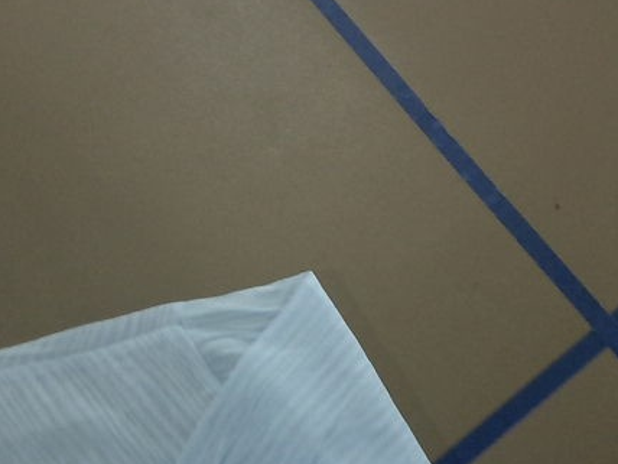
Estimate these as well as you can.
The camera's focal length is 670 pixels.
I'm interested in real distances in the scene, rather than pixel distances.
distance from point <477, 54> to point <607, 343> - 0.154 m
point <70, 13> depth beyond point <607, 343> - 0.074 m
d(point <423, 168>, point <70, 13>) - 0.210 m
